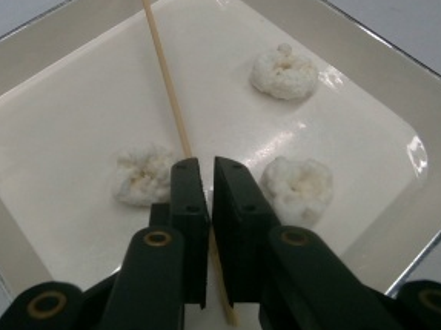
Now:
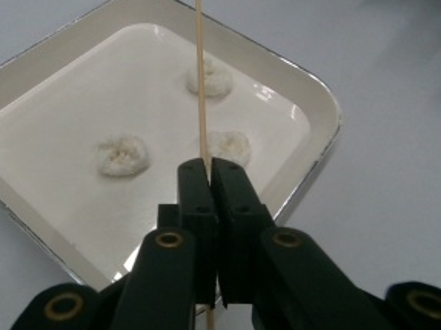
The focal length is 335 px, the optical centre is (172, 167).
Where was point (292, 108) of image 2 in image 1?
[403, 127]
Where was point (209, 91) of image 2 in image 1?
[282, 92]
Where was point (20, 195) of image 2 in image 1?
[12, 215]
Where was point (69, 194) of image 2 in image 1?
[73, 222]
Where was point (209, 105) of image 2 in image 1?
[280, 112]
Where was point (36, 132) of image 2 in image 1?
[44, 129]
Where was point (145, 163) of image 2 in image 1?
hidden
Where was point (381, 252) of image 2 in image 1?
out of view
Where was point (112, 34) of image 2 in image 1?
out of view
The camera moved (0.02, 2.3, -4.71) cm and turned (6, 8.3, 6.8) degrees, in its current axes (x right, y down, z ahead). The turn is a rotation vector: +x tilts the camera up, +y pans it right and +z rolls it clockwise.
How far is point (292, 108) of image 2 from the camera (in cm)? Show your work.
Match in image 1: (403, 127)
Lens distortion: small
Corrected for the turn = (403, 127) rotated by (-6, -8.3, -6.8) degrees = (332, 142)
Disparity in x = 332 - 292 = 40 px
Pixels from centre = 332 - 172 = 160 px
Depth = (focal length · move right - pixels from centre · move ahead) / disparity = (335 · 0.02 - 160 · (-4.71)) / 40 = (6.7 - (-753.6)) / 40 = 760.3 / 40 = 19.0 cm
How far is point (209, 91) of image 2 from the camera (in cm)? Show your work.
Match in image 1: (282, 92)
Lens distortion: small
Corrected for the turn = (282, 92) rotated by (-6, -8.3, -6.8) degrees = (222, 121)
Disparity in y = 121 - 91 = 30 px
Pixels from centre = 121 - 167 = -46 px
Depth = (focal length · move down - pixels from centre · move ahead) / disparity = (335 · 2.3 - (-46) · (-4.71)) / 30 = (770.5 - 216.66) / 30 = 553.84 / 30 = 18.5 cm
